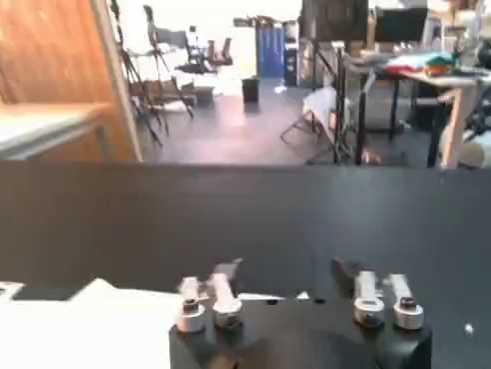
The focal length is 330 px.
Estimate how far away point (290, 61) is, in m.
6.85
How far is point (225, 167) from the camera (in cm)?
54.2
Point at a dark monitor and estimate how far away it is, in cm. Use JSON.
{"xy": [401, 23], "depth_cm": 375.9}
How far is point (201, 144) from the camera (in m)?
3.40
